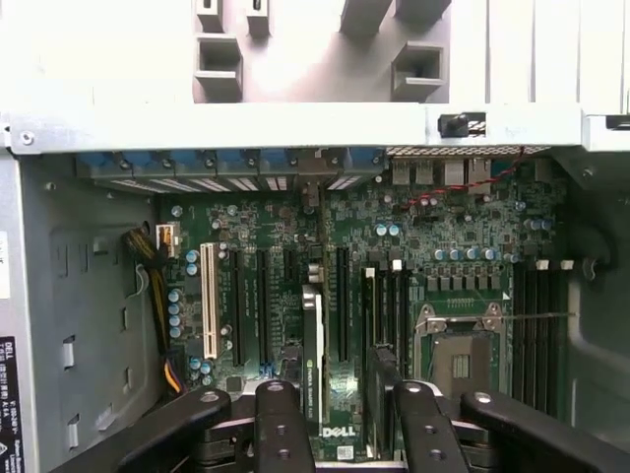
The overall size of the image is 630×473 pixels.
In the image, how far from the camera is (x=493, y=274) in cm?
30.9

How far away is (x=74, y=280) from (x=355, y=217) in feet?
0.63

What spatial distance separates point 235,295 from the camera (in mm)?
295

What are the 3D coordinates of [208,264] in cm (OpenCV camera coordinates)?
(-7.8, 1.7, 28.6)

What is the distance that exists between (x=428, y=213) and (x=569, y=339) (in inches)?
6.25

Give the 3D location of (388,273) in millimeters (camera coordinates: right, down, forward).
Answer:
(58, 25, 301)

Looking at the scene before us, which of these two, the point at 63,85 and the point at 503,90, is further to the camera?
the point at 503,90

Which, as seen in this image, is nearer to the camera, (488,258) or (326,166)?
(326,166)

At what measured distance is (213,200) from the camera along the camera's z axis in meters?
0.29

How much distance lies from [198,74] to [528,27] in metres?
0.27

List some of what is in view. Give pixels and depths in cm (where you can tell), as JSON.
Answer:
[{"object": "motherboard", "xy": [394, 237], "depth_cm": 30.3}, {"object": "gpu", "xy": [313, 345]}]

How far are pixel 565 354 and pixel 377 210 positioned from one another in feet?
0.65

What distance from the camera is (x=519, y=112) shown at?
15.4cm

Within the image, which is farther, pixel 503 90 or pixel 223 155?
pixel 503 90

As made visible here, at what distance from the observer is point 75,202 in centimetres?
18.5

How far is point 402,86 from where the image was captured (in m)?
0.29

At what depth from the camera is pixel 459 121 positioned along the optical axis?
0.498 feet

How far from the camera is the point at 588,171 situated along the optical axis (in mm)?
239
